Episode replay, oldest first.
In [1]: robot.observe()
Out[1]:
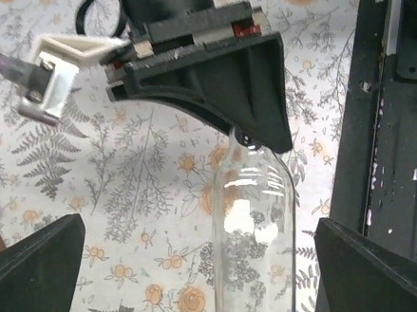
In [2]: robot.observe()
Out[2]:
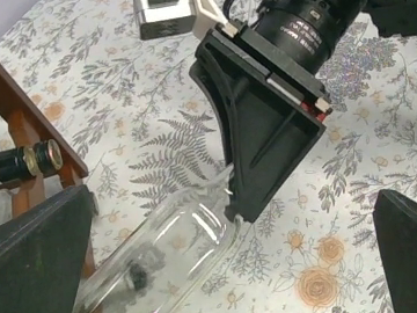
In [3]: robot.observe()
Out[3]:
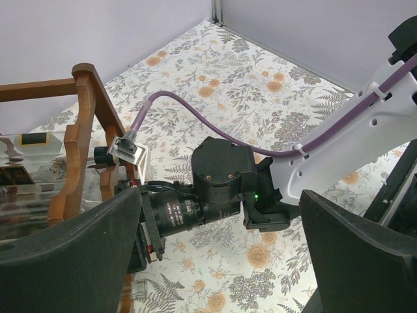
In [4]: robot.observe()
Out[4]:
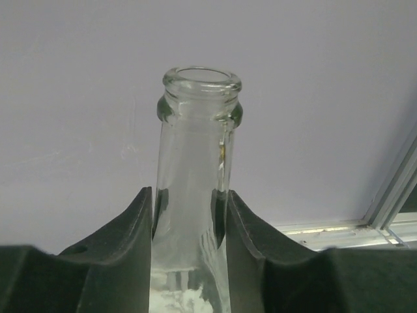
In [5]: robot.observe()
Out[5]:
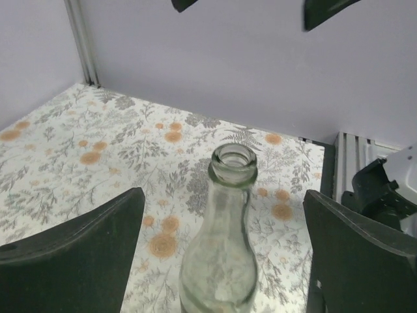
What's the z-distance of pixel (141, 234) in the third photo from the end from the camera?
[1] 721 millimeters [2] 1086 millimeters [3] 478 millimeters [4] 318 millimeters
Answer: 4
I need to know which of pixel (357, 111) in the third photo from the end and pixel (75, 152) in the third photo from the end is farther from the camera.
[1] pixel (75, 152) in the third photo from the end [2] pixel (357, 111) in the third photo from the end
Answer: 1
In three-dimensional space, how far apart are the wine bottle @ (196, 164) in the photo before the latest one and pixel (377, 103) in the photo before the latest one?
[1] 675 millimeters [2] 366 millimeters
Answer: 2
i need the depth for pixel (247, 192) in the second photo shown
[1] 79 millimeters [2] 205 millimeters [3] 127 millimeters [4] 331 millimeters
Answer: 4
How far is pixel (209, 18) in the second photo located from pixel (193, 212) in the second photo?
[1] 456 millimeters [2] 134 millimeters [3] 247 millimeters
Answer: 2
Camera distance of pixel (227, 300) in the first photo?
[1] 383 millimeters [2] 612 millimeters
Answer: 1
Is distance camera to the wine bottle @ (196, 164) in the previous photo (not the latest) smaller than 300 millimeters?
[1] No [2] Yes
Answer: 2
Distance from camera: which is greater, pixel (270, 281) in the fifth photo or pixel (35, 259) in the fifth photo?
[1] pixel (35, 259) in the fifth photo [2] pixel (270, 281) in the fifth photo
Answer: 2
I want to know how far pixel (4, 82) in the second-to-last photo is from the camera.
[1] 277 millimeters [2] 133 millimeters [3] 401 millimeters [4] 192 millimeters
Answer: 1
